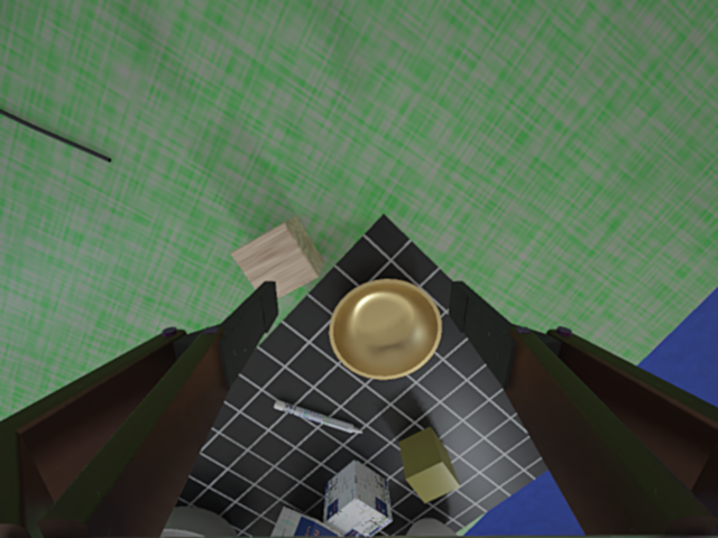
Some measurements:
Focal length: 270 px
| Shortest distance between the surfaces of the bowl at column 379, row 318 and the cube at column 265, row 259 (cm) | 3cm |
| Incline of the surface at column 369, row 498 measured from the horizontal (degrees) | 89° |
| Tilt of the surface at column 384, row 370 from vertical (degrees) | 29° |
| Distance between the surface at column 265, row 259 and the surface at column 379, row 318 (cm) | 11cm |
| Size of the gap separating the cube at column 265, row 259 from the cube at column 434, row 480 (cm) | 21cm |
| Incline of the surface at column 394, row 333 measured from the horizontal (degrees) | 1° |
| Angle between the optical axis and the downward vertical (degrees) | 17° |
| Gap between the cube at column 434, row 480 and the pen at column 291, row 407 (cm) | 4cm |
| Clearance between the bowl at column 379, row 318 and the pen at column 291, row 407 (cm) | 8cm |
